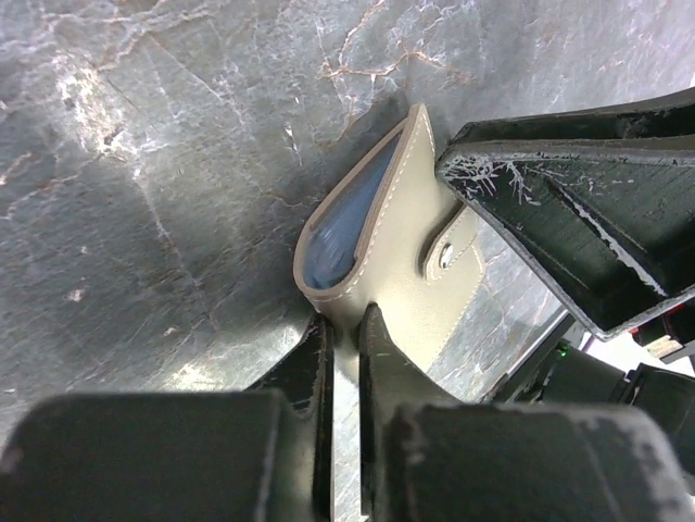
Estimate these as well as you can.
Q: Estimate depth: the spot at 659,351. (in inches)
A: 5.4in from the camera.
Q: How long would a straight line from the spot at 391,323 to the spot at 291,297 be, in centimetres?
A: It's about 3.7cm.
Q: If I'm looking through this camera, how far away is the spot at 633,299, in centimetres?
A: That's 13.3cm.
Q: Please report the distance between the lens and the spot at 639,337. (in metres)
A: It's about 0.142m away.
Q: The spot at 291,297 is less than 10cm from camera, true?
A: no
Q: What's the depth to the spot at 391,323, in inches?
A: The depth is 6.0in.
